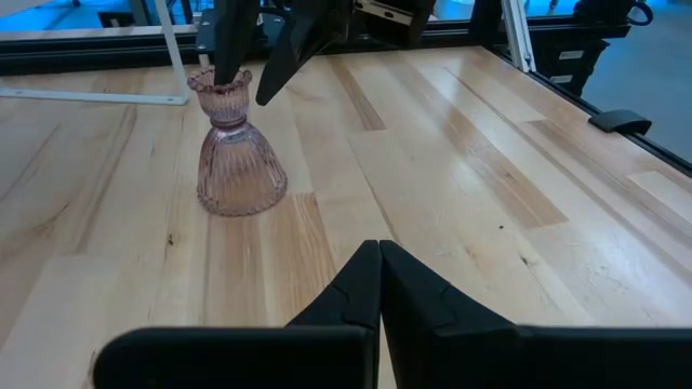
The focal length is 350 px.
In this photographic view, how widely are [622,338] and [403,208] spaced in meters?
0.228

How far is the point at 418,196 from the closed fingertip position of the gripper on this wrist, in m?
0.170

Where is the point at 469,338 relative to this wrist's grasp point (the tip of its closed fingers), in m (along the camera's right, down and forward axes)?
(0.006, -0.001, -0.064)

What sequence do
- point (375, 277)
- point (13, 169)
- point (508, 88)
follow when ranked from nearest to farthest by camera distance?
point (375, 277) → point (13, 169) → point (508, 88)

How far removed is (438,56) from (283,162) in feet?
1.053

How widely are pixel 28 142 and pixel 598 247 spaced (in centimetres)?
47.8

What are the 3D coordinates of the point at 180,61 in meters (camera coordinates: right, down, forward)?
(-0.172, -0.140, 0.354)

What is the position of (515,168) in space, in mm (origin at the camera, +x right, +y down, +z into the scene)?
(144, -26, 302)

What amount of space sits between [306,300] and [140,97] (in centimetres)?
32.2

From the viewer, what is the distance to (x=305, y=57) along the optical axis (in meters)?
0.247

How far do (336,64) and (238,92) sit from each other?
0.268m

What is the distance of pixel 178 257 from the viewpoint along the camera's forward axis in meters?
0.222

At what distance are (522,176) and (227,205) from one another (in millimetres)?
239

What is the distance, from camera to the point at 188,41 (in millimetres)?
463

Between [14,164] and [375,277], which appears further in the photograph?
[14,164]

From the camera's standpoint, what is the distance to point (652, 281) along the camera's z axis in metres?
0.216

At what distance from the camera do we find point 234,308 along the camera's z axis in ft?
0.643

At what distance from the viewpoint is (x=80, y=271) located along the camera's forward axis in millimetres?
212

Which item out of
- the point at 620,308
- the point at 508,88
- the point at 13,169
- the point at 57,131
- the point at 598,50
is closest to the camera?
the point at 620,308

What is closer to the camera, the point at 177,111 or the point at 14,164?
the point at 14,164

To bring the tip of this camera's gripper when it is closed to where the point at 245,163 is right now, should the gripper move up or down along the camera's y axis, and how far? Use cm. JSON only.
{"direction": "up", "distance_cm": 4.3}

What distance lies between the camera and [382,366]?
174 mm

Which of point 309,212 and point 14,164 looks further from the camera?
point 14,164

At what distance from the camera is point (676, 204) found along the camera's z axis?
272 millimetres

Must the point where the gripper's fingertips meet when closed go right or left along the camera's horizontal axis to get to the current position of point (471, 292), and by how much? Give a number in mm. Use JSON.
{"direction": "right", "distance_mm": 63}

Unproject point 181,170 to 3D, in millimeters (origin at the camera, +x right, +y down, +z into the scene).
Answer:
(-139, -23, 290)

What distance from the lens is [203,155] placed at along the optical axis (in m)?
0.250
